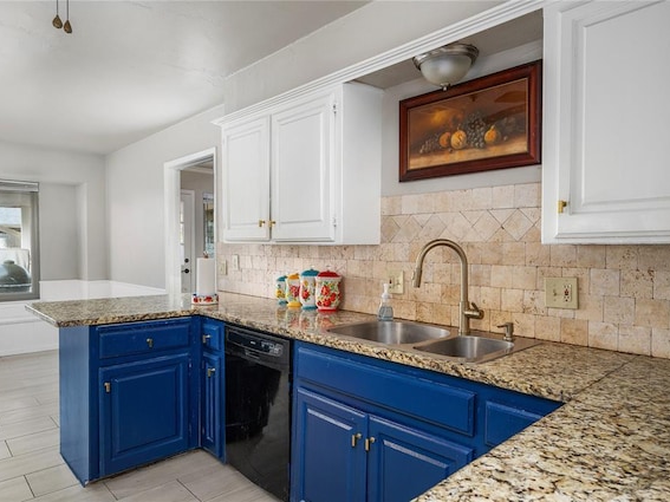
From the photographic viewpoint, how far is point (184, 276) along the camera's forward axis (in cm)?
639

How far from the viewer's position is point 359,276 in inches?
101

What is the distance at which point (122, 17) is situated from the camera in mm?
2517

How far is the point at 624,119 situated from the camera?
1360 millimetres

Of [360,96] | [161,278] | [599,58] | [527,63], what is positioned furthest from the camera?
[161,278]

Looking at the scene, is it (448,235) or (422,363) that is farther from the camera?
(448,235)

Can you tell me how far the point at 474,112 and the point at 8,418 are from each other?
12.3ft

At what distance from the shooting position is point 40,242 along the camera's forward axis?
18.8 ft

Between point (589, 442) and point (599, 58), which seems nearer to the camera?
point (589, 442)

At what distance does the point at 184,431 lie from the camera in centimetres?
264

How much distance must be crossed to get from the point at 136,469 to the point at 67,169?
4.46 meters

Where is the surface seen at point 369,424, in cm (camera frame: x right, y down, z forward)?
(13, 64, 170)

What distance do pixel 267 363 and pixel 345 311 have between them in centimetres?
60

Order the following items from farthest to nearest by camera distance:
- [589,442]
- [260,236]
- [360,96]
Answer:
[260,236] > [360,96] > [589,442]

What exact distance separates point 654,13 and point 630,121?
0.30m

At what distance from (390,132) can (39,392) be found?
3.71 meters

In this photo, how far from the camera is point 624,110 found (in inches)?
53.6

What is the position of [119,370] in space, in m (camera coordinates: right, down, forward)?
(-1.11, 0.62, 2.38)

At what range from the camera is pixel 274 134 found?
8.71 ft

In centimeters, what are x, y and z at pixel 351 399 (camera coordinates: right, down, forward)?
(6, 57, 177)

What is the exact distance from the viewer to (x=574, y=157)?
147 centimetres

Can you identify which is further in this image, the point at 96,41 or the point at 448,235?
the point at 96,41

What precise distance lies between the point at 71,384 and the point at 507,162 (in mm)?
2482
